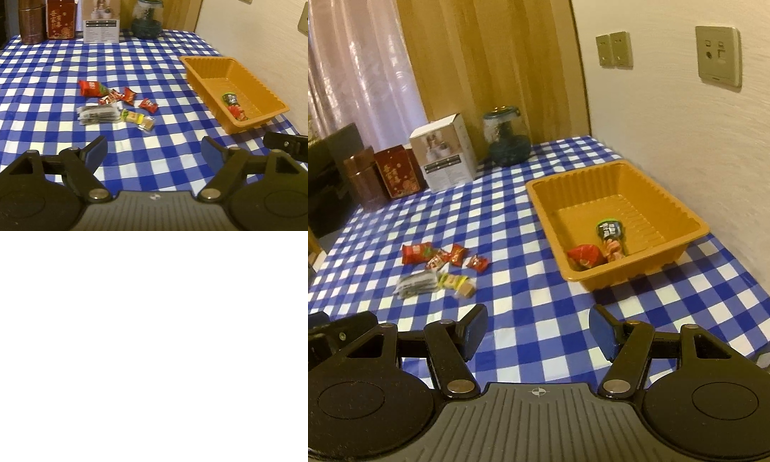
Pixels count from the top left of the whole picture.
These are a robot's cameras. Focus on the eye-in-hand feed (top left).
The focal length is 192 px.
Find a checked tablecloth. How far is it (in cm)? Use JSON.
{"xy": [32, 89], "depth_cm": 41.5}
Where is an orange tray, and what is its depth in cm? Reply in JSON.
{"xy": [211, 64], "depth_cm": 56.5}
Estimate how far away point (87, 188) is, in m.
0.062
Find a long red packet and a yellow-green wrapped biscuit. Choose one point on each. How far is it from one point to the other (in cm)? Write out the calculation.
Long red packet: at (92, 88), depth ≈ 43.0 cm
Yellow-green wrapped biscuit: at (135, 117), depth ≈ 39.2 cm
Offset in the image plane ≈ 12.3 cm
Depth offset = 43.0 - 39.2 = 3.8 cm
Total distance = √(offset in the image plane² + depth offset²) = √(12.3² + 3.8²) = 12.9 cm
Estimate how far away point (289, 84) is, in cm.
46.6
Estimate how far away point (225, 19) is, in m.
0.711
